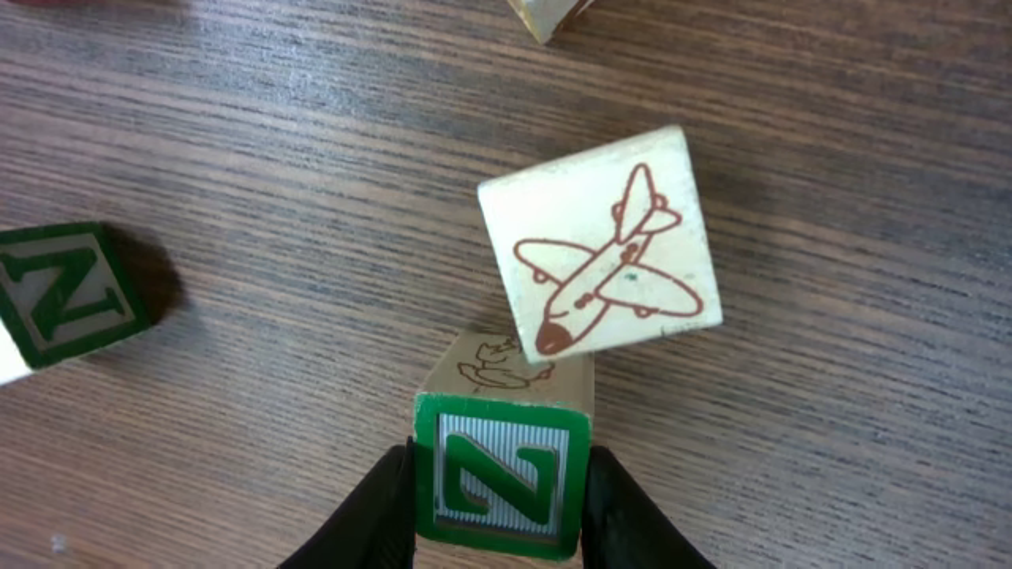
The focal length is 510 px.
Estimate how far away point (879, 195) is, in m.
0.094
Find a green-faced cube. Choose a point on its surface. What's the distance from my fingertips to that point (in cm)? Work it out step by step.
Where the fingertips would meet: pixel (500, 471), depth ≈ 9.5 cm
Green-faced cube: pixel (71, 310), depth ≈ 11.1 cm
Forward = object depth - fingertip depth = 11.1 - 9.5 = 1.6 cm
Right of the fingertips ≈ -9.4 cm
Down from the fingertips ≈ -2.9 cm
Straight-line distance = sqrt(forward^2 + right^2 + down^2) = sqrt(1.6^2 + (-9.4)^2 + (-2.9)^2) = 10.0 cm
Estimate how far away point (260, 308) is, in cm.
12.2
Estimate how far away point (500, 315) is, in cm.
11.2
